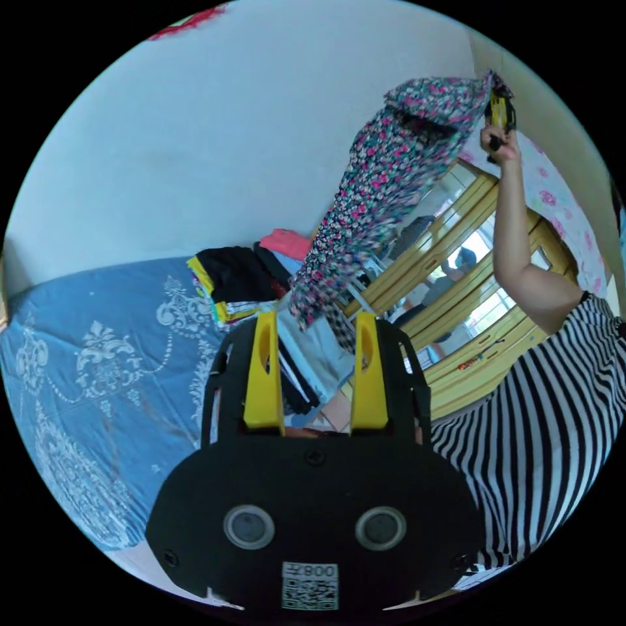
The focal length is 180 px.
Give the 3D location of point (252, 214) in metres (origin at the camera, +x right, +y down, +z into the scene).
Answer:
(-0.453, -0.723, 1.097)

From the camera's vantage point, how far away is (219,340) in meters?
0.82

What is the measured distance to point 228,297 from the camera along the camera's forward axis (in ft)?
2.75

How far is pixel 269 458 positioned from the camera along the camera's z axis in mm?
45

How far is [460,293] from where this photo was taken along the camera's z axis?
1.24 m

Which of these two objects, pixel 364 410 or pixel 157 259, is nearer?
pixel 364 410

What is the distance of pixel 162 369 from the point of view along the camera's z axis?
59.1 centimetres

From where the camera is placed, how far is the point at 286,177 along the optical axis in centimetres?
101.8

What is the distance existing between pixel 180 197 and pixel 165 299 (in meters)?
0.55

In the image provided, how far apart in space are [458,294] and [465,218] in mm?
623

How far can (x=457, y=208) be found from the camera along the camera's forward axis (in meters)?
1.00

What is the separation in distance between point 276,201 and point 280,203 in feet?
0.14

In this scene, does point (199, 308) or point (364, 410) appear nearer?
point (364, 410)

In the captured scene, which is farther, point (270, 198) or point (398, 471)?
point (270, 198)

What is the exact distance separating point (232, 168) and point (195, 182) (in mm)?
220

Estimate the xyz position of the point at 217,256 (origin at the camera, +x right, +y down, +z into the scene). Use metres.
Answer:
(-0.552, -0.342, 0.887)

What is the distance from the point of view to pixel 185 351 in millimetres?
696

